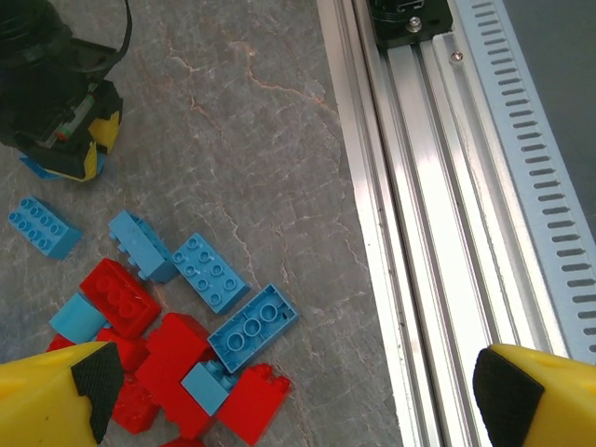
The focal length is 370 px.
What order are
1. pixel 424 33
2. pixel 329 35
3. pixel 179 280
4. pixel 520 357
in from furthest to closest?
pixel 329 35
pixel 424 33
pixel 179 280
pixel 520 357

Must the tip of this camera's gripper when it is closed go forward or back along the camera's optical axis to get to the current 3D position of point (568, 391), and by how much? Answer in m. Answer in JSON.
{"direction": "back", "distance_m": 0.028}

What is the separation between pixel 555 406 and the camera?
0.07 m

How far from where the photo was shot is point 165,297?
0.31 m

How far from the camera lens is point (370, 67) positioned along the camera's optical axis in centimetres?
34.7

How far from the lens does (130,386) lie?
10.75 inches

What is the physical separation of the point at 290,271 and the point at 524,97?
0.25m

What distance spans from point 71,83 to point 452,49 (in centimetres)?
31.8

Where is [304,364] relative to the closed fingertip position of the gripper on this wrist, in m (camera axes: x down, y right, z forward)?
(0.071, 0.007, 0.182)

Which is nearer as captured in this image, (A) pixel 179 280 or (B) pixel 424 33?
(A) pixel 179 280

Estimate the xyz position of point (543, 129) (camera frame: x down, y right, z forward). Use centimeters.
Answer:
(-7.7, 20.3, 29.5)

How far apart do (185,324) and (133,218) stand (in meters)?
0.11

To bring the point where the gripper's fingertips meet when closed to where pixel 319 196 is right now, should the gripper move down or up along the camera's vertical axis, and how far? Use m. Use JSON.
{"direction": "up", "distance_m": 0.058}

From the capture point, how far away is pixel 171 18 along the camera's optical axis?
412 millimetres

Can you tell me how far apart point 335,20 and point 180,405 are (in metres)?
0.37

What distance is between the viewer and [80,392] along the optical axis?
0.08 m

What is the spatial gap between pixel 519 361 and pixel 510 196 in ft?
0.81

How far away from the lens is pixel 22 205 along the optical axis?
343 mm

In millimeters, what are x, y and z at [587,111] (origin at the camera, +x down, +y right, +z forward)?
(-91, 236, 292)

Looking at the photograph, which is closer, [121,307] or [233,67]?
[121,307]

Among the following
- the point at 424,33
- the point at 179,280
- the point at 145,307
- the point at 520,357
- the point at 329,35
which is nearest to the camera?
the point at 520,357

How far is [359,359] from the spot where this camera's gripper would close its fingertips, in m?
0.19

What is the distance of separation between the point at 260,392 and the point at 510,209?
0.23 meters

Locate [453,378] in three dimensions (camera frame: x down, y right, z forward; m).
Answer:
(0.109, 0.113, 0.256)

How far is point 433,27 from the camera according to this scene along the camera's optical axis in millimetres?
334

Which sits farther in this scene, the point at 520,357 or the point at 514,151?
the point at 514,151

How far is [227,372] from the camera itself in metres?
0.27
